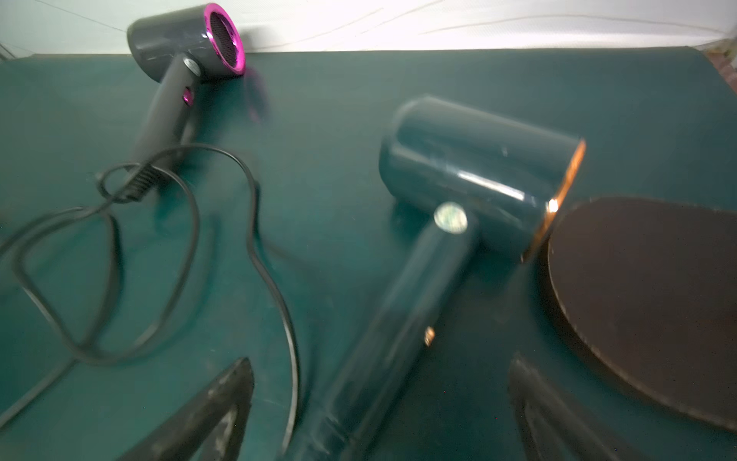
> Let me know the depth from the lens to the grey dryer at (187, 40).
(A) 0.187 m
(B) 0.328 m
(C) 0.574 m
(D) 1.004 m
(B)
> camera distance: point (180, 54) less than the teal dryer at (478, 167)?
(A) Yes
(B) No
(B)
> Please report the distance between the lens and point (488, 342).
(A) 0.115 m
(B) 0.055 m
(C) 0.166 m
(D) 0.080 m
(C)
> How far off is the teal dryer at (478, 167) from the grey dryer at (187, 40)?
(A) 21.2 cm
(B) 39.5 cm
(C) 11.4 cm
(B)
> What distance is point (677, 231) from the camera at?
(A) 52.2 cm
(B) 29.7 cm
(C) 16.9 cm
(C)
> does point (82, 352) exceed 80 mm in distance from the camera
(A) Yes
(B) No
(A)
